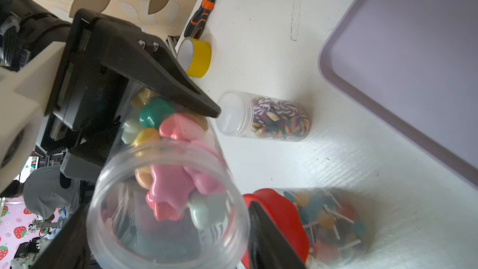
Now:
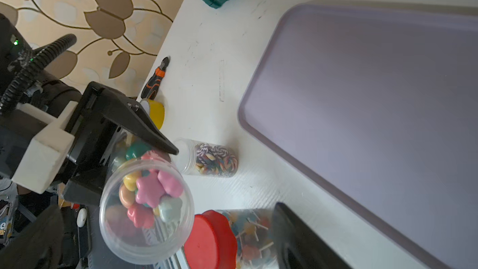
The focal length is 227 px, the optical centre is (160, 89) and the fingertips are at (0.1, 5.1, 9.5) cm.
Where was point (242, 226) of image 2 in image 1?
[314, 214]
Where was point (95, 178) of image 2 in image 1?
[105, 146]
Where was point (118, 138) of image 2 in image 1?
[134, 91]
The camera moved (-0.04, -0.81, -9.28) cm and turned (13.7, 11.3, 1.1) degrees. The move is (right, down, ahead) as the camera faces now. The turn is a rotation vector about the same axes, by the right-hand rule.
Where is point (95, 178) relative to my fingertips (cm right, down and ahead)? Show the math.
In image 1: (105, 146)
Lens distortion: small
Corrected for the turn = (105, 146) rotated by (-13.7, -11.3, -1.1) degrees = (48, 218)
Shift in x = 48 − 95 = -47 px
Pixels from centre = 48 − 160 = -112 px
Depth = (focal length × move right − pixels from centre × move ahead) ÷ shift = (227 × (-0.04) − (-112) × (-9.28)) ÷ (-47) = (-9.08 − 1039.36) ÷ (-47) = -1048.44 ÷ (-47) = 22.3 cm
Right of the camera ≈ -6.4 cm
Down from the camera ≈ 8.2 cm
Offset = (right, down, depth) − fingertips = (-6.4, 8.2, 22.3) − (0.1, 5.1, 9.5) = (-6.5, 3.1, 12.8) cm
Would closing now pinch that exact spot? no
